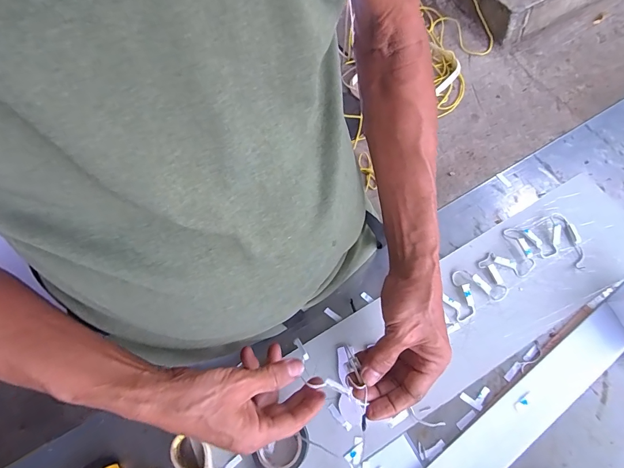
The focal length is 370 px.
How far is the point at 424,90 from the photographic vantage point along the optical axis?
0.34 meters

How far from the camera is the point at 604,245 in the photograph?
1.478 feet

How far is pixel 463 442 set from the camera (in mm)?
386

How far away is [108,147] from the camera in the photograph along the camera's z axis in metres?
0.18

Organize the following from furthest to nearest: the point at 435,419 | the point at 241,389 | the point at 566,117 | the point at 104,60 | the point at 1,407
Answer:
the point at 566,117, the point at 1,407, the point at 435,419, the point at 241,389, the point at 104,60

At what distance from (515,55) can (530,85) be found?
6.83 inches

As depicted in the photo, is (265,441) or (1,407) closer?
(265,441)

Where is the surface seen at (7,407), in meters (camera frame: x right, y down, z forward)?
(-0.941, 0.540, 1.239)

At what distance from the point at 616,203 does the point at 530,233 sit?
0.451 ft

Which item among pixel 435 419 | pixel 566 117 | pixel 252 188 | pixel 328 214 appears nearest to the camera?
pixel 252 188

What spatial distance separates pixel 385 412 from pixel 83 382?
0.825 ft

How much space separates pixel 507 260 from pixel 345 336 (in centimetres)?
22.6

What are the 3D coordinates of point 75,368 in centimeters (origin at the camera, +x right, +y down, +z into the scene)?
(-18.2, 10.4, 30.4)

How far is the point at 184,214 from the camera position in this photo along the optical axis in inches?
9.02

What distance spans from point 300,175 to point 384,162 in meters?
0.13

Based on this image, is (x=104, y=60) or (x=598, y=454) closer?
(x=104, y=60)

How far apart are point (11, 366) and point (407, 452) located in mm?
365

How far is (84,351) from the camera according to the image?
1.038ft

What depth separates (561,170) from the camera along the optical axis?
0.51 meters

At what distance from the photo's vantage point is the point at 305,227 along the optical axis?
285 mm

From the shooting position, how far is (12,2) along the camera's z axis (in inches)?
5.42

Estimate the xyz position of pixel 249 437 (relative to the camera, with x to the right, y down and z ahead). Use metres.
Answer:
(-0.051, 0.171, 0.316)

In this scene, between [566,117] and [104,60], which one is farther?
[566,117]
